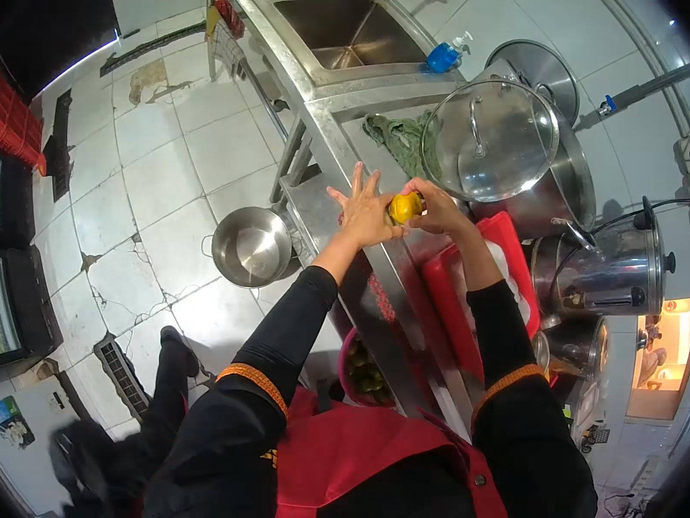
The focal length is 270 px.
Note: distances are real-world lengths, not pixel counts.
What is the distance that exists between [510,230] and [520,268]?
8.7cm

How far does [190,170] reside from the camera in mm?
1140

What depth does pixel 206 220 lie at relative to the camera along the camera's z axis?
3.803ft

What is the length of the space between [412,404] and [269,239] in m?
0.919

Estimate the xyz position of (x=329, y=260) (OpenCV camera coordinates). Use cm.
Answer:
(-2.2, 0.3, 38.0)

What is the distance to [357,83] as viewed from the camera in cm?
51.0

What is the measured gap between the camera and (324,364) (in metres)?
1.245

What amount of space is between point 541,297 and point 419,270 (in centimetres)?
35.7

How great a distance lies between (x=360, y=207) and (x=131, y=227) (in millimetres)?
1219

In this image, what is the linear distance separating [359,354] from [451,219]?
0.762 m

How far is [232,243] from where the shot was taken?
1138 mm

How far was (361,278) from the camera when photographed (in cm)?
85.1

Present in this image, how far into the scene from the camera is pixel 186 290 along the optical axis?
1079 mm

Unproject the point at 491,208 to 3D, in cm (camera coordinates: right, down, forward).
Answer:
(33.1, -11.4, 52.8)

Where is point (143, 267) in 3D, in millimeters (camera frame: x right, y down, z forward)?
(-968, 39, 1008)

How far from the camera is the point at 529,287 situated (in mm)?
489

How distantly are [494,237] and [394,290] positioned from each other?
25.1cm

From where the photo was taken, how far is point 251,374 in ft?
0.807
